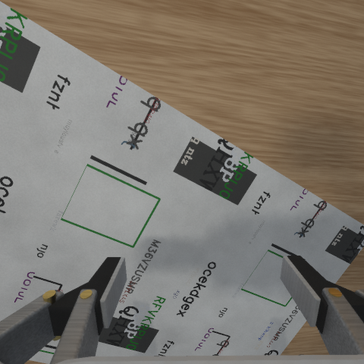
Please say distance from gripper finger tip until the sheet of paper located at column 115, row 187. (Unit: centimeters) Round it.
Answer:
7 centimeters
